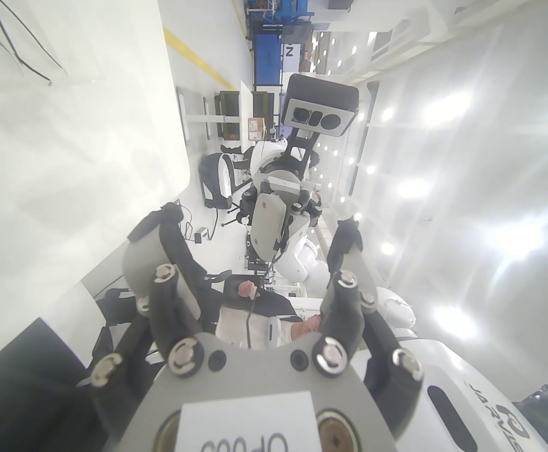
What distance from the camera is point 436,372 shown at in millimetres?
314

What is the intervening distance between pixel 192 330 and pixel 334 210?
7.06 meters

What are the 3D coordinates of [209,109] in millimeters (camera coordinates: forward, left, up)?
(2618, 740, 1580)

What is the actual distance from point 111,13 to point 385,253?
5892mm

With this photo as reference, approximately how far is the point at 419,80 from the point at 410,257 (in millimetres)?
3983

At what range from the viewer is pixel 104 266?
41.96 inches

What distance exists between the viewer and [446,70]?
149.62 inches

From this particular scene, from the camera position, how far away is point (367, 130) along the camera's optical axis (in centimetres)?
550.7

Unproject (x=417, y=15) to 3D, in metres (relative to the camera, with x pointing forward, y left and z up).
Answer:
(4.010, -3.229, 4.391)

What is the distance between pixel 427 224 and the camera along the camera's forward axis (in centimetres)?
408.1

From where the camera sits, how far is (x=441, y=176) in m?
3.88

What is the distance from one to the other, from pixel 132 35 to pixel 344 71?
7171mm

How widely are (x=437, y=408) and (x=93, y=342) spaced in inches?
35.23

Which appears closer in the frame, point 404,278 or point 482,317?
point 482,317

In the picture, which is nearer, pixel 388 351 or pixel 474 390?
pixel 388 351

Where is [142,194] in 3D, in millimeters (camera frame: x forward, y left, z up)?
(382, 242, 61)

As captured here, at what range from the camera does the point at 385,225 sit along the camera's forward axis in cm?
497.2

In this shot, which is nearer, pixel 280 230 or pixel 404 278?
pixel 280 230

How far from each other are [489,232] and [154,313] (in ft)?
16.21

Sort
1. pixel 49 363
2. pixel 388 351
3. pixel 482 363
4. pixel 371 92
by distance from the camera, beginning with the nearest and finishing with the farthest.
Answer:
pixel 388 351, pixel 49 363, pixel 482 363, pixel 371 92

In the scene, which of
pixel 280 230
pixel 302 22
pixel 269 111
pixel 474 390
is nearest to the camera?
pixel 280 230

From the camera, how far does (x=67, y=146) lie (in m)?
0.24

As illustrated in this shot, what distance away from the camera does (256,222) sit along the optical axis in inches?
6.88
